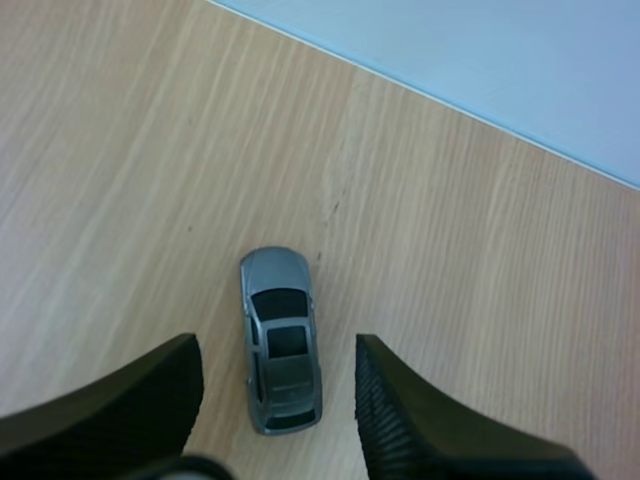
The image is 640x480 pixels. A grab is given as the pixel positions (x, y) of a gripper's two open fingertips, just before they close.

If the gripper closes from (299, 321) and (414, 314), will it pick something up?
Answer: No

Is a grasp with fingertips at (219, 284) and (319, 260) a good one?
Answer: Yes

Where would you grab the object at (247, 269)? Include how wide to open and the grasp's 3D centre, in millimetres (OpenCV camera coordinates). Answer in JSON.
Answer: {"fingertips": [[213, 348], [340, 329]], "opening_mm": 48, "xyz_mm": [-16, 36, 147]}

